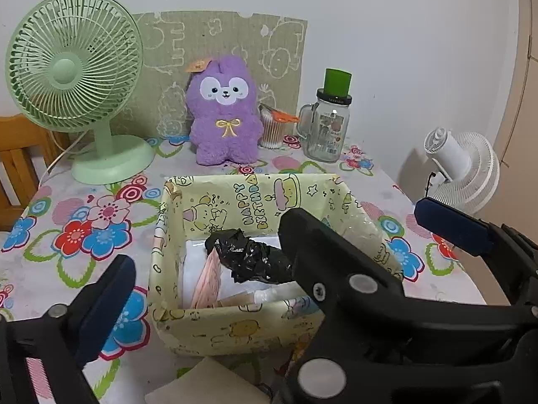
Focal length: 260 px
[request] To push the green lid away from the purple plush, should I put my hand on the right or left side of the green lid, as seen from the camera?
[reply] left
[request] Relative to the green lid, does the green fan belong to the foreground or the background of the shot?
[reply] the foreground
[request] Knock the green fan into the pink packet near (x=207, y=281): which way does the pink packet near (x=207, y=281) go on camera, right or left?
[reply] right
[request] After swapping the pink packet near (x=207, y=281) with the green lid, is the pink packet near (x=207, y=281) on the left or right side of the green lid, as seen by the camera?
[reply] right
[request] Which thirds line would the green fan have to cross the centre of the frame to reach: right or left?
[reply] right
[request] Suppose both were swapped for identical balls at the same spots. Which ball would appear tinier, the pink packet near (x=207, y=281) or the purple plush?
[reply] the purple plush
